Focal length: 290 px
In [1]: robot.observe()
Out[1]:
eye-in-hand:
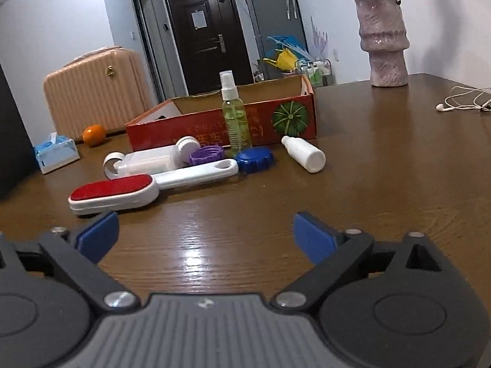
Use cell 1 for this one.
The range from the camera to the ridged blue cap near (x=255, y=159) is 38 cm.
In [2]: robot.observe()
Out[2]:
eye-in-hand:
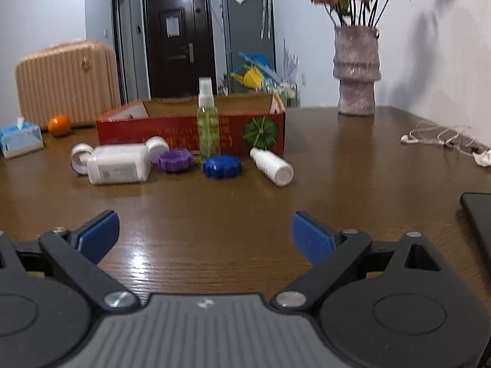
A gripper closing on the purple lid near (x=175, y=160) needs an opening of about 6 cm.
